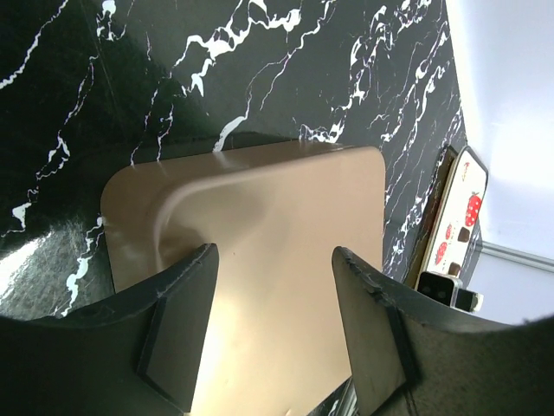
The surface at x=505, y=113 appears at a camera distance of 22 in.
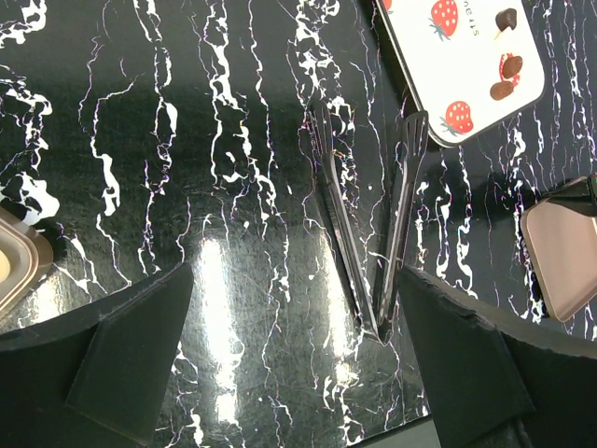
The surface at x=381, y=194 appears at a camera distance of 17 in.
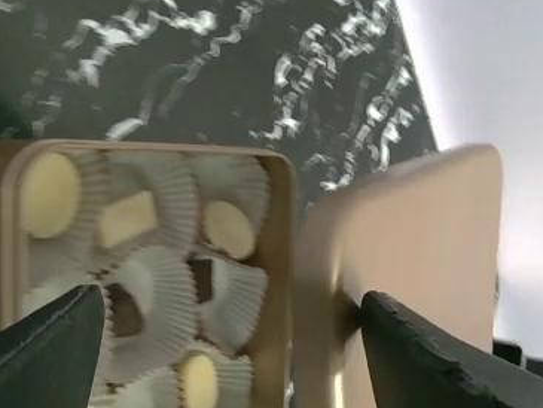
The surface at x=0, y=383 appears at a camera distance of 3 in.
